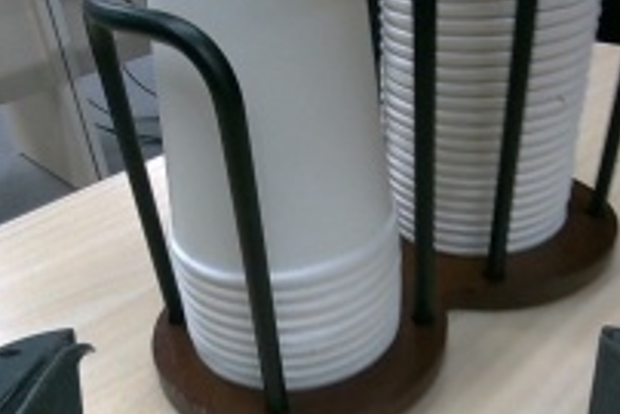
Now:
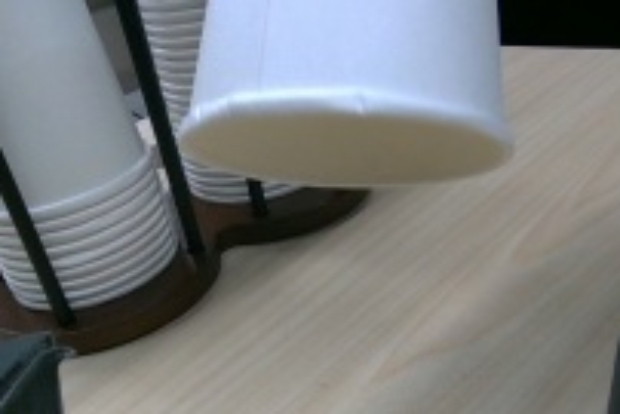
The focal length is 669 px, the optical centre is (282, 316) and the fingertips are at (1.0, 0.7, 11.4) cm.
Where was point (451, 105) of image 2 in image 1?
out of view
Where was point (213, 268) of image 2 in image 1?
[439, 343]
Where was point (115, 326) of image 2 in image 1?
out of view
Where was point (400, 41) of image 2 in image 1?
out of view
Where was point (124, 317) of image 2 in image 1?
[350, 413]
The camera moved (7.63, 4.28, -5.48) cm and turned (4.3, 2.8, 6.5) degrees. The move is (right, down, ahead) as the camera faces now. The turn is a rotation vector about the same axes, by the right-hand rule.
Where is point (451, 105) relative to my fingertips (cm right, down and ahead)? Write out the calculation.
Same point in image 1: out of view, so can't triangulate
Depth ≈ 12.7 cm
Right of the camera = (x - centre x) * depth / focal length = (451 - 282) * 12.7 / 669 = 3.2 cm
Down from the camera = (y - centre y) * depth / focal length = (105 - 316) * 12.7 / 669 = -4.0 cm
Offset = (right, down, depth) - fingertips = (3.2, -4.0, 12.7) - (1.0, 0.7, 11.4) = (2.2, -4.7, 1.3) cm
If I closed now, would that point be between the fingertips? no
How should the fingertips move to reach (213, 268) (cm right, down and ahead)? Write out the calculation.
Same point in image 1: (439, 343)
Lens distortion: small
With the camera's turn undone = (439, 343) rotated by (-4.3, -2.8, -6.5) degrees = (410, 377)
Parallax in x = 410 - 213 = 197 px
Pixels from centre = 410 - 282 = 128 px
Depth = (focal length * move right - pixels from centre * move ahead) / parallax = (669 * 7.63 - 128 * (-5.48)) / 197 = (5104.47 - (-701.44)) / 197 = 5805.91 / 197 = 29.5 cm
Right of the camera = (x - centre x) * depth / focal length = (213 - 282) * 29.5 / 669 = -3.0 cm
Down from the camera = (y - centre y) * depth / focal length = (268 - 316) * 29.5 / 669 = -2.1 cm
Offset = (right, down, depth) - fingertips = (-3.0, -2.1, 29.5) - (1.0, 0.7, 11.4) = (-4.0, -2.8, 18.1) cm
If I closed now, would that point be between the fingertips? no
